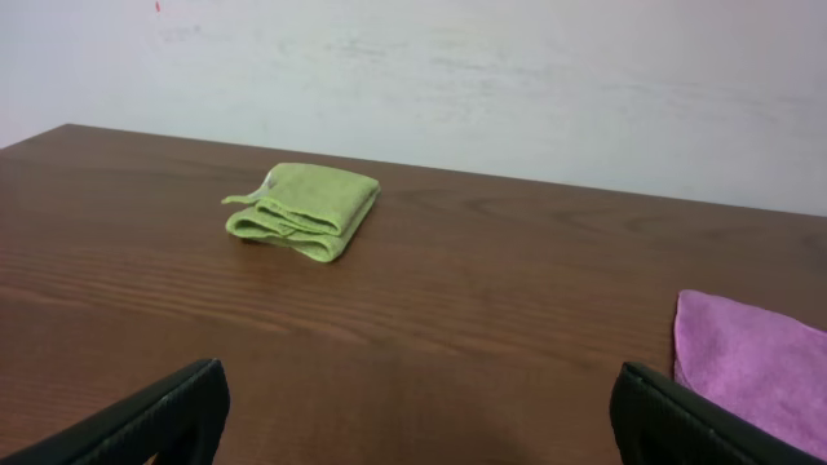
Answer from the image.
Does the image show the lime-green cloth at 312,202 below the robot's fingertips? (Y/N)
N.
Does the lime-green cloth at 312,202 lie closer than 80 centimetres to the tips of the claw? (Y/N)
Y
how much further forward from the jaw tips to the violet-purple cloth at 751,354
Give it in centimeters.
Moving straight along its axis, the tool tip reaches the level of the violet-purple cloth at 751,354 after 20 centimetres.
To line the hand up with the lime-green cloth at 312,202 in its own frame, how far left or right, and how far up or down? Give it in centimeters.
Aligning the claw with the lime-green cloth at 312,202 in gripper coordinates takes 11 centimetres left and 8 centimetres down.
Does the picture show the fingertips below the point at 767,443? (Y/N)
N.
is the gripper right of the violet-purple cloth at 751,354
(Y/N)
N
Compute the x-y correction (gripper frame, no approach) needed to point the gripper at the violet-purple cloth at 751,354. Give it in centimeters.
The sideways and vertical offset from the gripper's axis to the violet-purple cloth at 751,354 is 28 centimetres right and 17 centimetres down.
